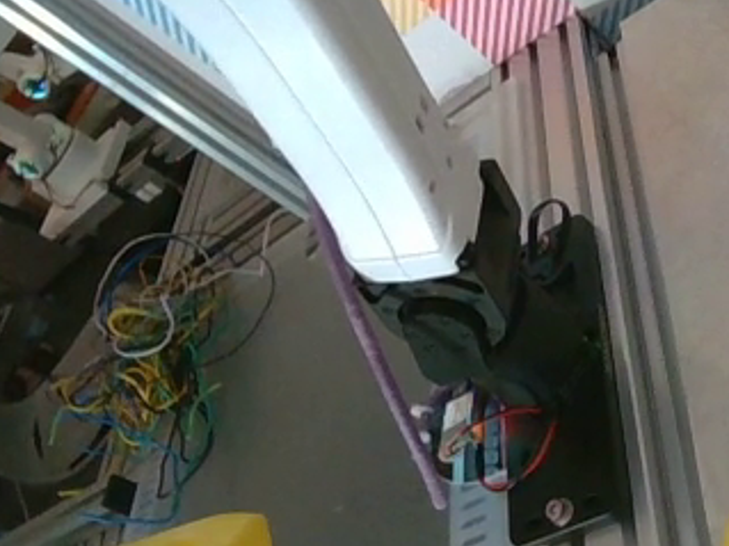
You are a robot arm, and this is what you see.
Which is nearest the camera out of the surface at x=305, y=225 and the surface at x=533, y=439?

surface at x=533, y=439

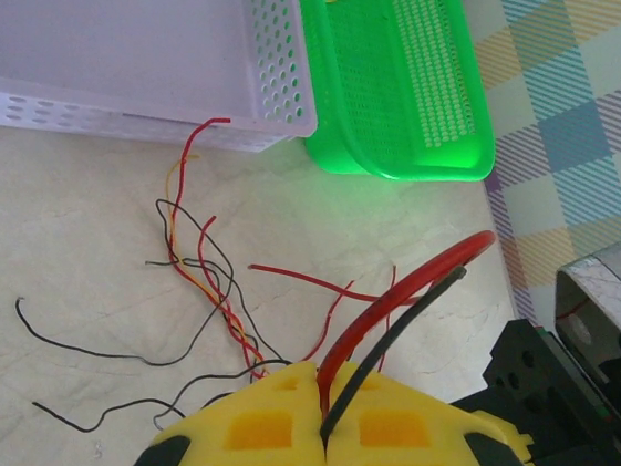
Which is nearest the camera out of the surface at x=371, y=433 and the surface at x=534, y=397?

surface at x=371, y=433

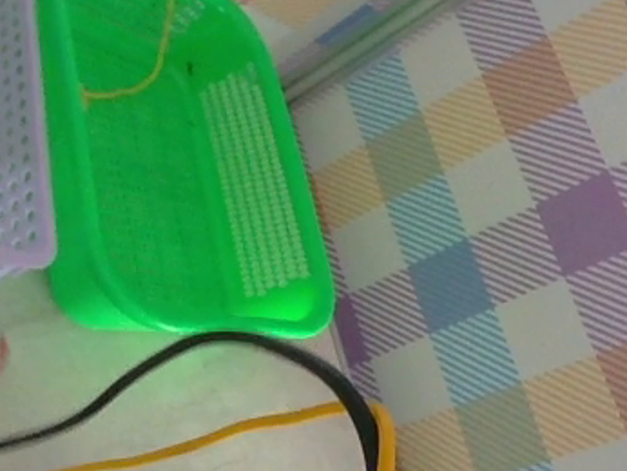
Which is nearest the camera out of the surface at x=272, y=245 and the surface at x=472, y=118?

surface at x=272, y=245

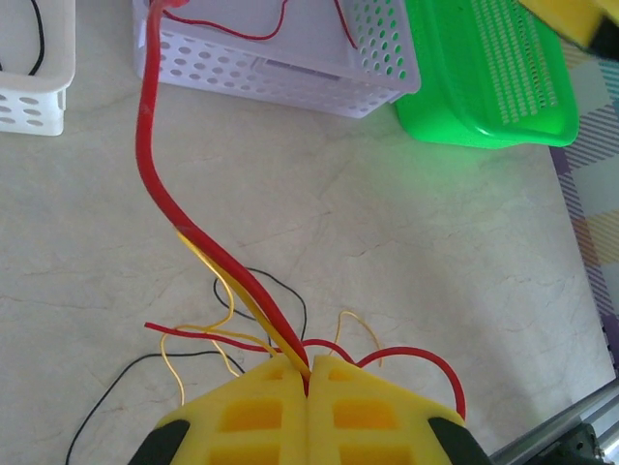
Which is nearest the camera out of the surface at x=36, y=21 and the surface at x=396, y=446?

surface at x=396, y=446

